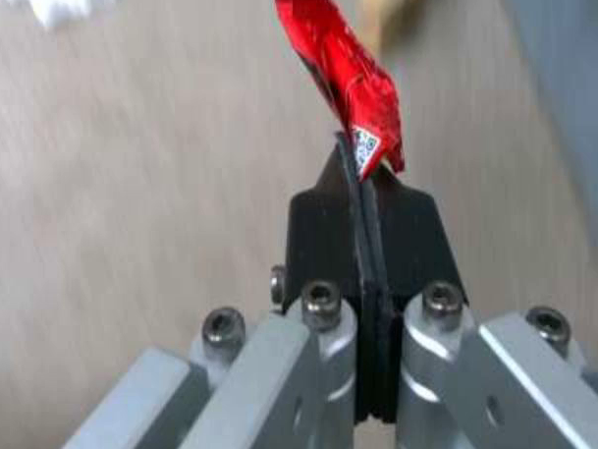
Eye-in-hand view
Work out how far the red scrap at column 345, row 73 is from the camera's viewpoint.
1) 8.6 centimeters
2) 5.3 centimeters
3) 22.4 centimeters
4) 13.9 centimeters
4

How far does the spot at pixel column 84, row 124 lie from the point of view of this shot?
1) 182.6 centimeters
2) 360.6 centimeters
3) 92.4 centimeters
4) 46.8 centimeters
4

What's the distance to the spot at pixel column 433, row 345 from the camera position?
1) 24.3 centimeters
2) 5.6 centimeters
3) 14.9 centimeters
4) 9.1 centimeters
4

